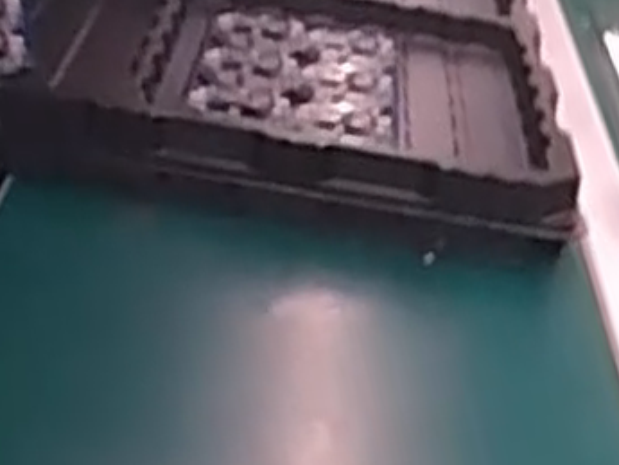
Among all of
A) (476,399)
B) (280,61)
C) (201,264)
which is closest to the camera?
(476,399)

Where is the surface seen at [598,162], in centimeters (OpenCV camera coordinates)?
(27.2, -6.6, 127.9)

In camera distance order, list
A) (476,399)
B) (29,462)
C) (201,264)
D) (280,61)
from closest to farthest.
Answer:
(29,462) < (476,399) < (201,264) < (280,61)

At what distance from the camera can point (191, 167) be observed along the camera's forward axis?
0.756 meters

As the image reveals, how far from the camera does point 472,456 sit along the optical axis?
63.8 cm

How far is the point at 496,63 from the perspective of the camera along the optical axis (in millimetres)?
1007

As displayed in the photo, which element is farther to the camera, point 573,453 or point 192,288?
point 192,288

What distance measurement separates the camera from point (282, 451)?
603 millimetres

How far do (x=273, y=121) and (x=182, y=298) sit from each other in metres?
0.145

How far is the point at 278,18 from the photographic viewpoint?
0.964 metres

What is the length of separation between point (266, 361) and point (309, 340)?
33 millimetres

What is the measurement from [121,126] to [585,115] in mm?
605

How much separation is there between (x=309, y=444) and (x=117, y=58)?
444 mm

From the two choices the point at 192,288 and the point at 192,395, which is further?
the point at 192,288

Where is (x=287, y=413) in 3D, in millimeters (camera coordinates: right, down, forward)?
(-10, 86, 632)

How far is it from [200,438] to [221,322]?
3.95 inches

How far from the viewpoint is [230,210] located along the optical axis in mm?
764

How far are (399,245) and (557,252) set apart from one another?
93mm

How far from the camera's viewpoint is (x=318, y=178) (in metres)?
0.761

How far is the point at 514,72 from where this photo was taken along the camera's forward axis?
99.8 cm

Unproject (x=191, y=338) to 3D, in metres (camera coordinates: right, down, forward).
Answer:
(-0.061, 0.054, 0.681)

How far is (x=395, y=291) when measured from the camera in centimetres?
75.1

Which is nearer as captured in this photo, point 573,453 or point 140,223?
point 573,453
